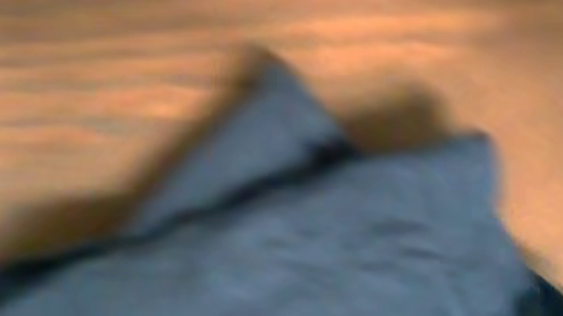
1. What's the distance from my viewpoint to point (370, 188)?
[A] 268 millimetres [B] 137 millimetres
[A]
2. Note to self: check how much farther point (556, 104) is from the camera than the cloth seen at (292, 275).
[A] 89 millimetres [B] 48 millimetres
[A]
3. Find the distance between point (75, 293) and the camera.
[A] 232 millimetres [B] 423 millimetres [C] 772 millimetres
[A]
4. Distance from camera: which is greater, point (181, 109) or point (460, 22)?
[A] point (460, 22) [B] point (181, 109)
[A]
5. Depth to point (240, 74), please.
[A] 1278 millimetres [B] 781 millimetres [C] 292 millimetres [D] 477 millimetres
[C]
